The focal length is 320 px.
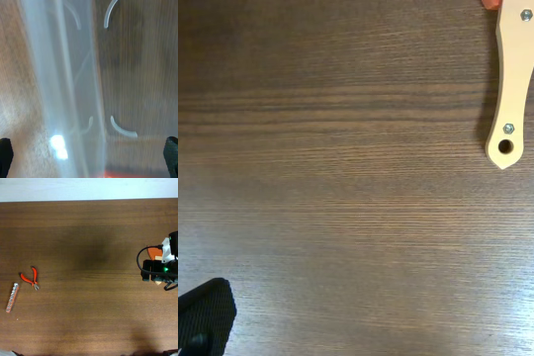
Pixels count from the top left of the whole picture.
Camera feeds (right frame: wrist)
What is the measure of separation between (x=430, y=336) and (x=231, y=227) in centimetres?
20.6

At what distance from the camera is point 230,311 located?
0.099 m

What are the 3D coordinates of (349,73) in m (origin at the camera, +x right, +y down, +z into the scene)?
(-0.004, -0.084, 0.258)

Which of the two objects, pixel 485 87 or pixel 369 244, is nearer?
pixel 485 87

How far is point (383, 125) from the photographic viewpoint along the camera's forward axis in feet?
0.847

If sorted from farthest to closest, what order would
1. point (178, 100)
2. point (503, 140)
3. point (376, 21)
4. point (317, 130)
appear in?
1. point (178, 100)
2. point (317, 130)
3. point (376, 21)
4. point (503, 140)

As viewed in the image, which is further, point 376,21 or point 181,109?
point 181,109

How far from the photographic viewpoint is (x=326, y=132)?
0.271 metres

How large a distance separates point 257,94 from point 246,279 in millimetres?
172

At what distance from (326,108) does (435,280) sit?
171mm

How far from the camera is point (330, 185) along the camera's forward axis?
0.912ft

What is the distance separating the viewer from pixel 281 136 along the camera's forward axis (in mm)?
282

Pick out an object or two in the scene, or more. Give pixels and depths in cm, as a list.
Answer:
- wooden tool handle (516, 80): 21.4 cm

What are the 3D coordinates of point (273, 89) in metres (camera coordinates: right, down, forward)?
(-0.069, -0.075, 0.277)

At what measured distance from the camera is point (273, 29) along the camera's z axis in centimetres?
26.9

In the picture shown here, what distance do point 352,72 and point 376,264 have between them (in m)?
0.163

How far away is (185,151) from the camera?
30.8cm

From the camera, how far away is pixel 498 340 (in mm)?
263
